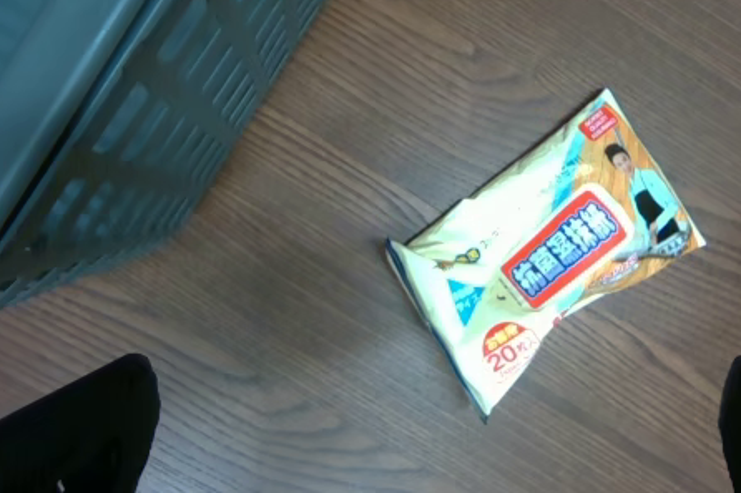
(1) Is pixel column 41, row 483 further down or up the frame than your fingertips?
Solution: down
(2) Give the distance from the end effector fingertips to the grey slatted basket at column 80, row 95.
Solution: approximately 11.2cm
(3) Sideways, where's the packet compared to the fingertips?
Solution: right 9.8cm
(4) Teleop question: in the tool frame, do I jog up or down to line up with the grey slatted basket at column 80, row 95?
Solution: up
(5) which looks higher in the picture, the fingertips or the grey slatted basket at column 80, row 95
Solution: the grey slatted basket at column 80, row 95
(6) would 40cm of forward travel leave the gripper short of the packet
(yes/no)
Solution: no
